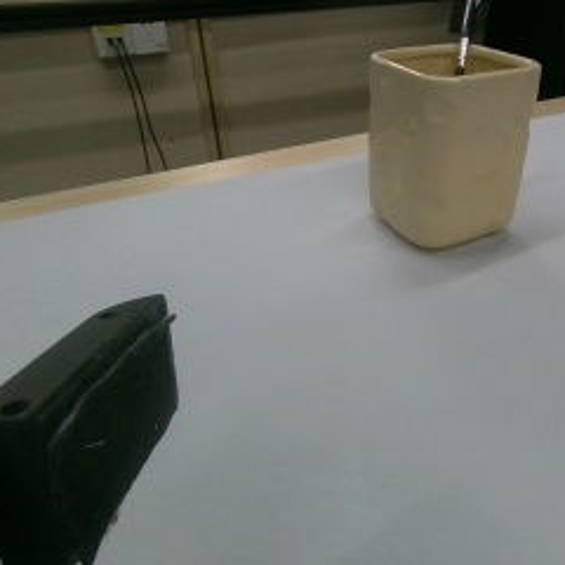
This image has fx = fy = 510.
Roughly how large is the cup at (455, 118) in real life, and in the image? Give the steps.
Physical span ≈ 13.4 cm
Edge pixels: (455, 45), (455, 243)
Span in pixels = 243 - 45 = 198 px
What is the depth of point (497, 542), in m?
0.17
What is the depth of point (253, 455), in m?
0.20
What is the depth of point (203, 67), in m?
1.36
